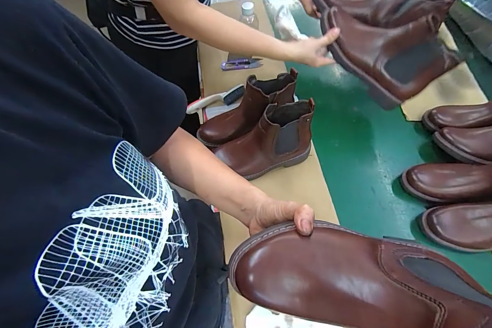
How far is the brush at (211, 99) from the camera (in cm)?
69.4
